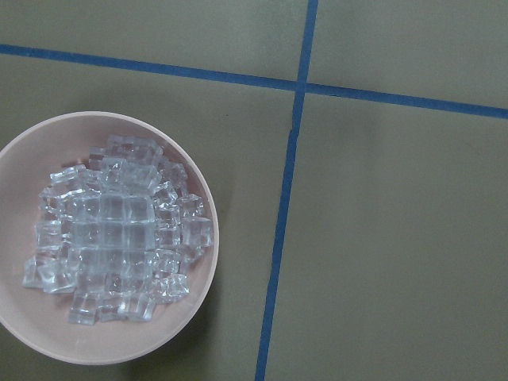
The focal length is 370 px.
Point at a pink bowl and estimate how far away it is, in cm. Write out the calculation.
Position in the image: (57, 142)
Opposite edges: (109, 113), (109, 363)
Span in the image = 363 - 113 = 250 px
True span ~ 19.8 cm
Depth = focal length * true span / span in the image = 370 * 19.8 / 250 = 29.3 cm
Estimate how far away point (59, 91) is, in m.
0.387
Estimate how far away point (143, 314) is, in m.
0.334
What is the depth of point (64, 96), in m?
0.387
